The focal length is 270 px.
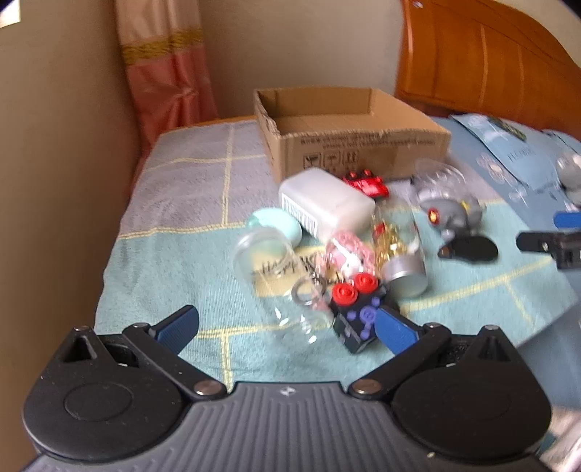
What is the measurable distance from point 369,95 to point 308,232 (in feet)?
1.28

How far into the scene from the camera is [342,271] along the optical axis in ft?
0.75

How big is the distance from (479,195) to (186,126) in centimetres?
55.1

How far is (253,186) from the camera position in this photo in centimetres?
33.8

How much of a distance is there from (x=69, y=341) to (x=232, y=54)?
1.05 meters

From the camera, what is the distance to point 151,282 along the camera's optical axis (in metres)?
0.23

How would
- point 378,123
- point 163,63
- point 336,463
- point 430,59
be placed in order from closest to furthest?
point 336,463
point 378,123
point 163,63
point 430,59

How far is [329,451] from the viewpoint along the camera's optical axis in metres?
0.04

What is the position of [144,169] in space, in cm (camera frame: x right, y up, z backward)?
(-22.9, 11.8, -37.7)

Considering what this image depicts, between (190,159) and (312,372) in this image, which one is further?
(190,159)

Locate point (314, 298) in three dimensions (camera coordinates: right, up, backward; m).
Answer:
(0.022, -0.046, -0.224)

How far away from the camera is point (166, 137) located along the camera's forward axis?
460 mm

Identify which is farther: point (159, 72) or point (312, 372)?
point (159, 72)

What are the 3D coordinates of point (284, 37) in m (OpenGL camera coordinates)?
(-0.013, 0.755, -0.778)

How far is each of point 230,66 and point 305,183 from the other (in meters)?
0.86

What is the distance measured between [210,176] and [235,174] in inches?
1.42

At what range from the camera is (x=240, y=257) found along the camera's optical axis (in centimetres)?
25.3

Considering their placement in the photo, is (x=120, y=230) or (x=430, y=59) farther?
(x=430, y=59)

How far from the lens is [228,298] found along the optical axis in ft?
0.75

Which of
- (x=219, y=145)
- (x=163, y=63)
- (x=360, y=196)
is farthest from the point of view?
(x=163, y=63)

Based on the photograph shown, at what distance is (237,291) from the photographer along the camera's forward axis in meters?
0.23

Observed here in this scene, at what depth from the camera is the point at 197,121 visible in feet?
2.33

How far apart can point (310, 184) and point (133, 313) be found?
214 millimetres
